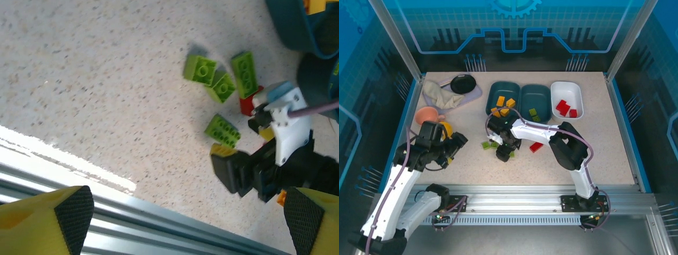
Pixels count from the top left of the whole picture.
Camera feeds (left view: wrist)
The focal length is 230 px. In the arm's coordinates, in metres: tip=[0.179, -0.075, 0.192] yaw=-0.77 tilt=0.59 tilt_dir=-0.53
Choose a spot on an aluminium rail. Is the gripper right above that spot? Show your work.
Aluminium rail: pixel (133, 229)
Spot straight below the gripper: (95, 98)
Error right in the image ≈ 0.026 m
Error up in the image ≈ -0.198 m
Image right, in the arm's axes = (cos(yaw), sin(yaw)) = (cos(-0.77), sin(-0.77)) = (0.718, -0.696)
Image up, in the arm's axes = (-sin(yaw), cos(yaw)) = (0.696, 0.718)
Move = error right × image right + error up × image up = 0.026 × (0.718, -0.696) + (-0.198) × (0.696, 0.718) = (-0.119, -0.160) m
Target = tip + move = (0.179, -0.075) + (-0.119, -0.160) = (0.060, -0.235) m
Distance to move = √((-0.119)² + (-0.160)²) = 0.199 m
Lined up (within 0.02 m)? 0.199 ≥ 0.02, so no
